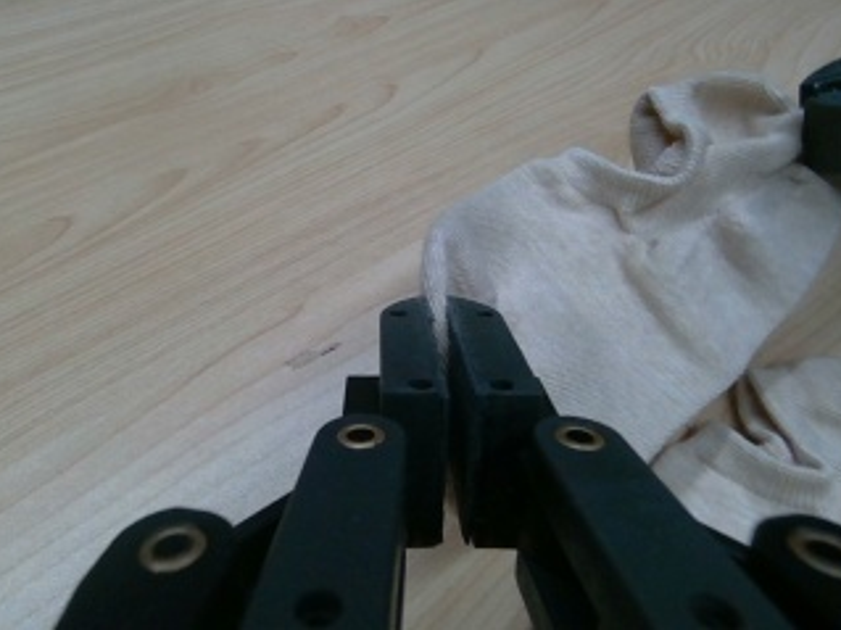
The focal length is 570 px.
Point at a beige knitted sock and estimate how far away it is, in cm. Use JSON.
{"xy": [644, 267], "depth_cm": 14.6}
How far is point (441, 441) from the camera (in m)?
0.08
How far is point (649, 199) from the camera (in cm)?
15.2
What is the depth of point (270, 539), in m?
0.07
